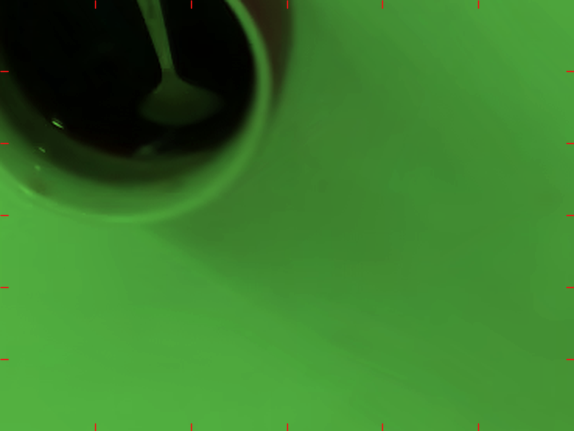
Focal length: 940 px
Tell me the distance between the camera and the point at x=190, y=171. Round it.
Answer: 26 cm
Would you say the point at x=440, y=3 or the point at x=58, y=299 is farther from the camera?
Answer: The point at x=58, y=299
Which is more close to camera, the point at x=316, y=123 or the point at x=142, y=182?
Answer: The point at x=142, y=182
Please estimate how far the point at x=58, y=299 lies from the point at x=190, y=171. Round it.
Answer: 12 cm
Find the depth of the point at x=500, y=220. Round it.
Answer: 35 cm
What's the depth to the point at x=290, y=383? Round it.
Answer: 38 cm
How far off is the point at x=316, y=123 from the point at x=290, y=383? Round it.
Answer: 11 cm
